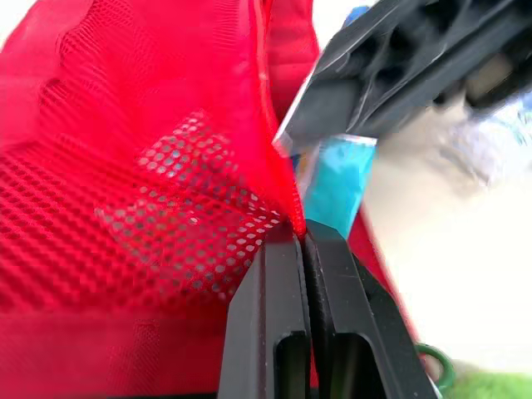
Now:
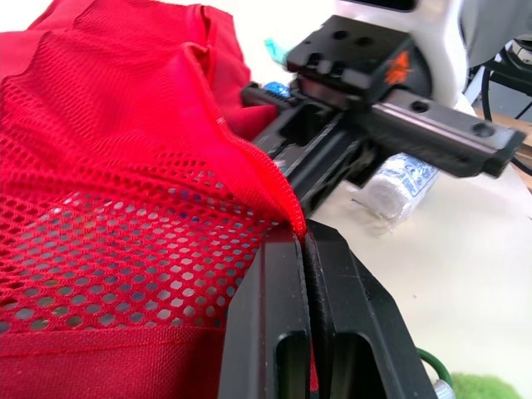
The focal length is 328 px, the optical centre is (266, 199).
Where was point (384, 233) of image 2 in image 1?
[474, 192]
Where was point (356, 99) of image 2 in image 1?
moved
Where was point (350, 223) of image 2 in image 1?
[433, 177]
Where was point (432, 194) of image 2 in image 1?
out of view
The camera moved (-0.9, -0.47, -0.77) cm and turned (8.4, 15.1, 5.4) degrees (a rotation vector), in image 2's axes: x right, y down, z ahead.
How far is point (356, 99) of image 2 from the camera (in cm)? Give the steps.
Match in image 1: it moved, so can't triangulate
Estimated depth ~ 10.6 cm
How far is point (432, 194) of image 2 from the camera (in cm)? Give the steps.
Match in image 1: out of view, so can't triangulate
Estimated depth ~ 19.9 cm
